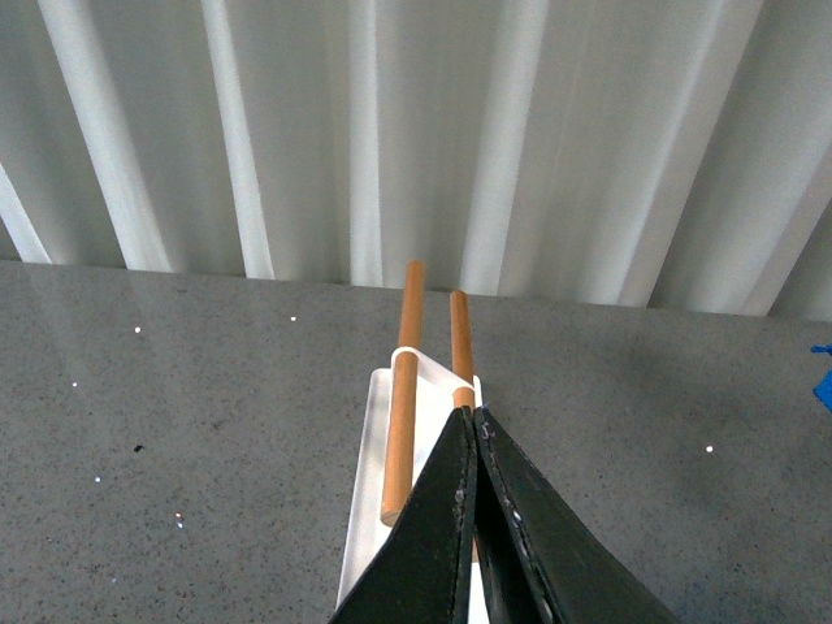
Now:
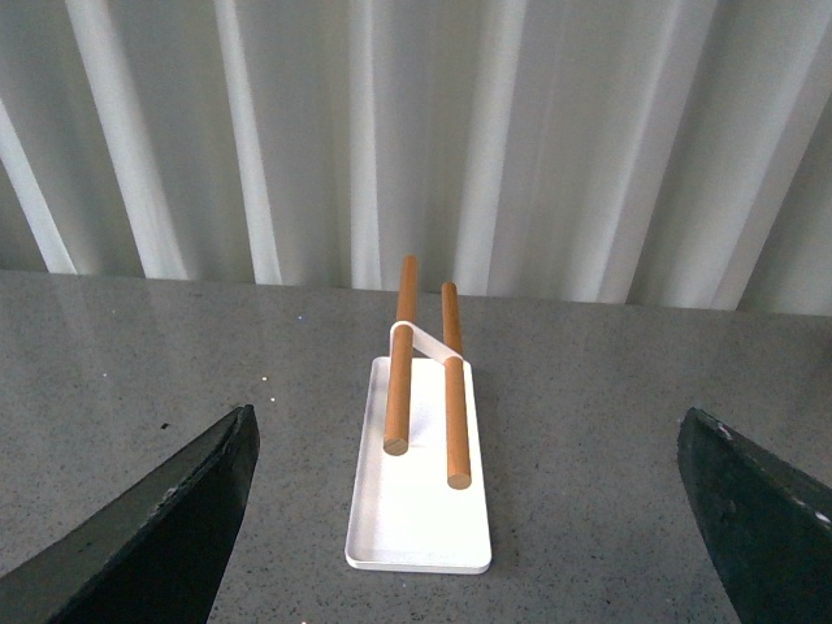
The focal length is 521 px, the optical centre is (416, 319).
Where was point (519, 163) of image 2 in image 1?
[538, 152]
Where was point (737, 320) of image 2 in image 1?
[770, 328]
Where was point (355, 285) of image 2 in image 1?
[354, 281]
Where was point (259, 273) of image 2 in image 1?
[249, 267]
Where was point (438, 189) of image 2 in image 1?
[447, 178]
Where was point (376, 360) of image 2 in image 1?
[375, 372]
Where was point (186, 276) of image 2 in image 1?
[170, 268]
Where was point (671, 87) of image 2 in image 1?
[715, 70]
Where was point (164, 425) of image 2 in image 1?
[137, 447]
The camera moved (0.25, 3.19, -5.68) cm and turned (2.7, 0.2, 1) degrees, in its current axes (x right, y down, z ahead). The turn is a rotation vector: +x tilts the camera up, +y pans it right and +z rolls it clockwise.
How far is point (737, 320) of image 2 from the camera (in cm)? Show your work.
Same point in image 1: (770, 328)
Lens distortion: small
Without the rotation = (770, 328) rotated by (-2.7, -0.2, -1) degrees = (768, 346)
Disparity in x = 768 - 737 = 31 px
Pixels from centre = 768 - 416 = 352 px
Depth = (focal length * move right - pixels from centre * move ahead) / disparity = (521 * 0.25 - 352 * (-5.68)) / 31 = (130.25 - (-1999.36)) / 31 = 2129.61 / 31 = 68.7 cm
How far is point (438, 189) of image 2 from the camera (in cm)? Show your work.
Same point in image 1: (447, 178)
Lens distortion: small
Without the rotation = (447, 178) rotated by (-2.7, -0.2, -1) degrees = (443, 204)
Disparity in y = 204 - 189 = 15 px
Pixels from centre = 204 - 319 = -115 px
Depth = (focal length * move down - pixels from centre * move ahead) / disparity = (521 * 3.19 - (-115) * (-5.68)) / 15 = (1661.99 - 653.2) / 15 = 1008.79 / 15 = 67.3 cm
